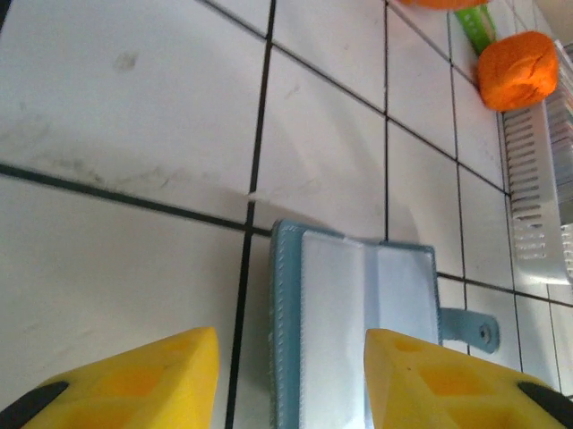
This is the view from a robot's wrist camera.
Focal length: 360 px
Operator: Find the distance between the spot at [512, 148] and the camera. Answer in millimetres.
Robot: 372
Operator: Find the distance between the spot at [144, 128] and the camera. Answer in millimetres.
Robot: 133
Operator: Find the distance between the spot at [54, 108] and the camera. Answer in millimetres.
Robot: 115
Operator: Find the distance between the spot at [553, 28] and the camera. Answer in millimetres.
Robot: 658
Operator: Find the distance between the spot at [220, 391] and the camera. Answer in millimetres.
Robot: 135
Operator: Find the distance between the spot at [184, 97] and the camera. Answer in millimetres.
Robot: 146
